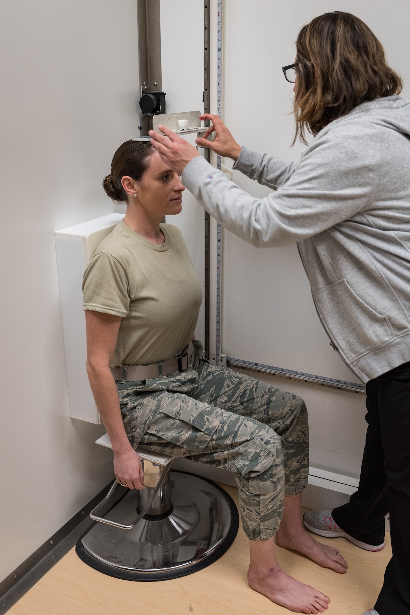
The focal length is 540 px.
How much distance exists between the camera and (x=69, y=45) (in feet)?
5.47

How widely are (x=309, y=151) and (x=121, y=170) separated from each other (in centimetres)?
63

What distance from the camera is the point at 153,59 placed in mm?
2023

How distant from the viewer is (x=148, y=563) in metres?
1.76

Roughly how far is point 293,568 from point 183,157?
134 centimetres

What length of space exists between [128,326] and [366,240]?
2.39 ft

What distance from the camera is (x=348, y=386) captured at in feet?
6.38

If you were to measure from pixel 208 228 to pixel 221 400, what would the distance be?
2.20 feet

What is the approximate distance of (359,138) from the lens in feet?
3.78

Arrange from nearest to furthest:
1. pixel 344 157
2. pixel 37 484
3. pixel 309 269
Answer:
pixel 344 157, pixel 309 269, pixel 37 484

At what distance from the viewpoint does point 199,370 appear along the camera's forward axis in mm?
1883

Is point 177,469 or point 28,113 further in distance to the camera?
point 177,469

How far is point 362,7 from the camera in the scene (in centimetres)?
162

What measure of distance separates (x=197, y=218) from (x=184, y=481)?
106cm

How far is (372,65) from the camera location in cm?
124

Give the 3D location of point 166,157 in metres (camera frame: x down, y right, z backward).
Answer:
(-0.38, -0.10, -1.36)

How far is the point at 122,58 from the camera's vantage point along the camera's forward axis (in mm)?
1928

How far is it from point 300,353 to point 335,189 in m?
0.96

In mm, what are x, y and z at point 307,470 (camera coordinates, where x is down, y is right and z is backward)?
(547, 345, -1797)

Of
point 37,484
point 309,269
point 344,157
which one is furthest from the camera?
point 37,484

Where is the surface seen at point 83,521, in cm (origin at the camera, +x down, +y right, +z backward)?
(79, -45, -198)

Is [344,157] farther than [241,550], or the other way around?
[241,550]

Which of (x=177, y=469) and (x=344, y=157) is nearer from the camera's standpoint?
(x=344, y=157)
